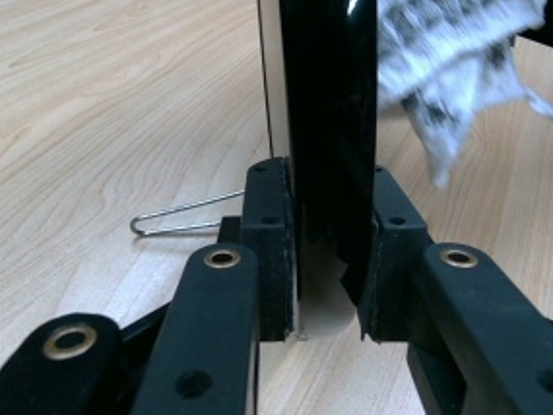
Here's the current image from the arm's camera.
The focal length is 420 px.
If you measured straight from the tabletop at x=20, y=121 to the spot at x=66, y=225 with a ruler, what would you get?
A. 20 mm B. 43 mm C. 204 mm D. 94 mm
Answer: D.
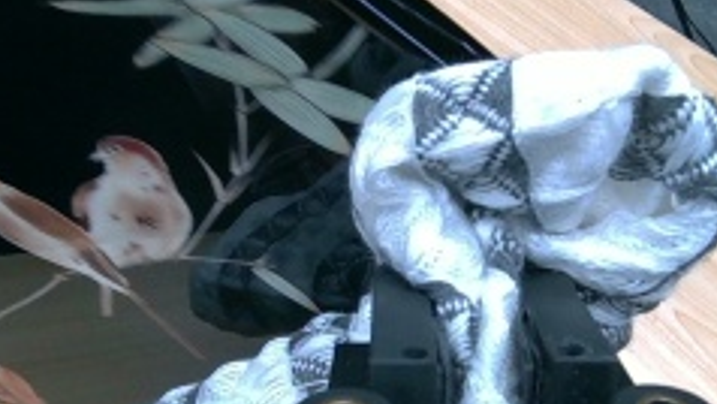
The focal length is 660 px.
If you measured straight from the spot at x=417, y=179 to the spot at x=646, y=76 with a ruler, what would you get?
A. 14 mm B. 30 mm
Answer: B.
